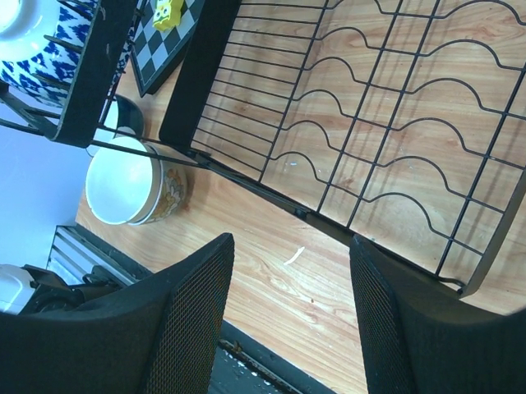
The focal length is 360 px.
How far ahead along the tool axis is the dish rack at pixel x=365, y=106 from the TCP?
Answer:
22.9 cm
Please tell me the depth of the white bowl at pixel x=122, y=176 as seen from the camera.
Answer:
51.2 cm
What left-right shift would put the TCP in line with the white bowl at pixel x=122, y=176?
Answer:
left by 26.0 cm
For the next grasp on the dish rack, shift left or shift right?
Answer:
right
